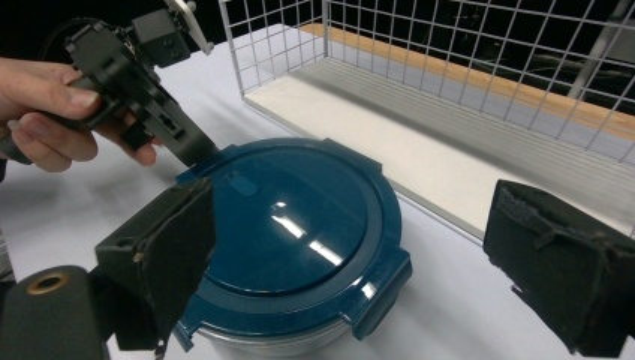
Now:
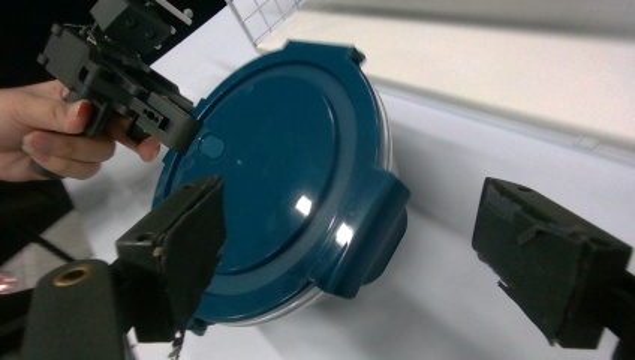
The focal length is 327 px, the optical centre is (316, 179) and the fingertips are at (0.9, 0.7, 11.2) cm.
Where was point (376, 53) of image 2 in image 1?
[353, 136]
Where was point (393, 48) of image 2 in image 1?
[367, 136]
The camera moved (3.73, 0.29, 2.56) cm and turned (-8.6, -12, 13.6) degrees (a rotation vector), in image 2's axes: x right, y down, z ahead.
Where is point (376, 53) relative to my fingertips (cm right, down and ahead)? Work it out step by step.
Same point in image 1: (353, 136)
Lens distortion: small
With the camera's turn undone = (353, 136) rotated by (8.6, 12, -13.6) degrees = (409, 65)
Shift in x = 409 - 376 = 33 px
Pixels from centre = 409 - 316 = 93 px
Depth = (focal length · move right - pixels from centre · move ahead) / shift = (327 · 3.73 - 93 · 2.56) / 33 = (1219.71 - 238.08) / 33 = 981.63 / 33 = 29.7 cm
Right of the camera = (x - centre x) · depth / focal length = (376 - 316) · 29.7 / 327 = 5.4 cm
Down from the camera = (y - centre y) · depth / focal length = (53 - 179) · 29.7 / 327 = -11.4 cm
Offset = (right, down, depth) - fingertips = (5.4, -11.4, 29.7) - (0.9, 0.7, 11.2) = (4.5, -12.1, 18.5) cm
Between the fingers? no
